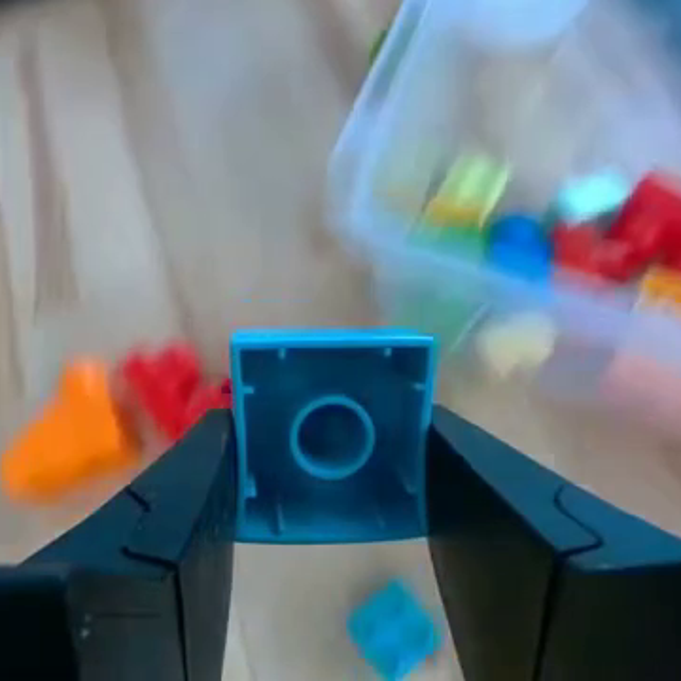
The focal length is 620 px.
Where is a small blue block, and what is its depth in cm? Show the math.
Location: (333, 436)
Edges: (332, 331), (332, 543)
Size in pixels = 543 - 331 = 212 px
Physical size ≈ 3.4 cm
Distance from the camera = focal length * physical size / size in pixels = 620 * 3.4 / 212 = 9.9 cm
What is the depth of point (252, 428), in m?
0.100
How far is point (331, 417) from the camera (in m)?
0.101
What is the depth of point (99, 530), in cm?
6.5
